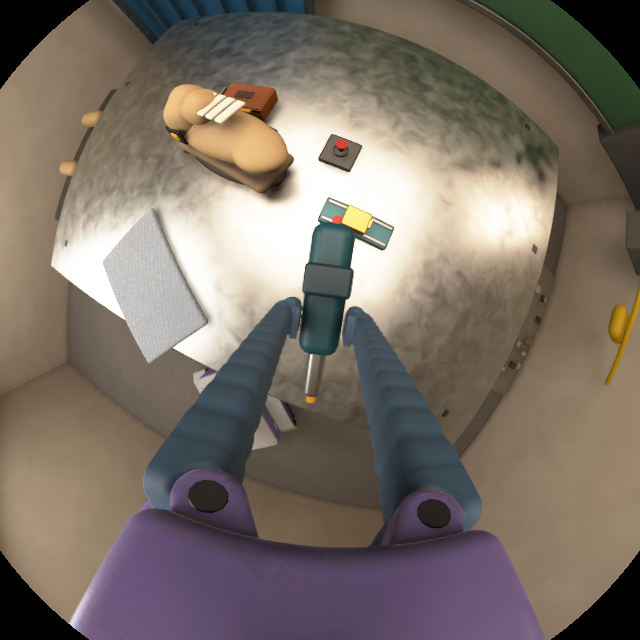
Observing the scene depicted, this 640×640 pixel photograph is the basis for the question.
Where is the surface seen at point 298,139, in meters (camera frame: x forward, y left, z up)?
(0.450, 0.051, 0.429)

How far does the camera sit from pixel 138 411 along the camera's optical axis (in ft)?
5.162

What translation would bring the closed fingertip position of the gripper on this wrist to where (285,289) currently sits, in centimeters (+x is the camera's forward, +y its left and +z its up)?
(22.5, 8.0, 7.0)

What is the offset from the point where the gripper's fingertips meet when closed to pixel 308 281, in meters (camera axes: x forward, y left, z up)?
(-0.025, 0.016, 0.047)

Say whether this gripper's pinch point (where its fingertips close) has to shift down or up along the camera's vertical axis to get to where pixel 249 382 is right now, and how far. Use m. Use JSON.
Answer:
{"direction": "down", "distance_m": 0.027}

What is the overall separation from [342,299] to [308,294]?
0.045 meters

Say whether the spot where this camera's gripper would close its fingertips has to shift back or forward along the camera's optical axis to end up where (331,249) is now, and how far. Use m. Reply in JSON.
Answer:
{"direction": "back", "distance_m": 0.023}

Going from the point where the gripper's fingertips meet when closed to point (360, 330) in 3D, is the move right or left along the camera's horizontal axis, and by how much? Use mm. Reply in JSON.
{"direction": "right", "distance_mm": 37}

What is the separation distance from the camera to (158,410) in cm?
155.7

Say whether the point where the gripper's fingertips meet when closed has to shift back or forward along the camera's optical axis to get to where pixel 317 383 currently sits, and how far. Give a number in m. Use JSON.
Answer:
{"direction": "forward", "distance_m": 0.034}

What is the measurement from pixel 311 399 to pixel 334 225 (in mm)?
250

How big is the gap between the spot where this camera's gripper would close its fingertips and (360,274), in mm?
255

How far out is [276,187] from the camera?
18.82 inches

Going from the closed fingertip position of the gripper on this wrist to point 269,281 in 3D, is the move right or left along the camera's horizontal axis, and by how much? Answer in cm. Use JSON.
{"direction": "left", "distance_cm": 11.7}

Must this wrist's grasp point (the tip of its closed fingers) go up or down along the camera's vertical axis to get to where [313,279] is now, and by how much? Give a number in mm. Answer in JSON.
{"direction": "up", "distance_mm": 49}

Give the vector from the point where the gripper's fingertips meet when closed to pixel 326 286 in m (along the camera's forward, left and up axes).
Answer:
(-0.024, -0.005, 0.041)

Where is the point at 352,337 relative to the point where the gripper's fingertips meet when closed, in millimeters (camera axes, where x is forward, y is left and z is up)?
(-31, -35, -19)

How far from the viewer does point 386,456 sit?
84 mm

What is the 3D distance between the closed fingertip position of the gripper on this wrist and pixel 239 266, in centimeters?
31.1
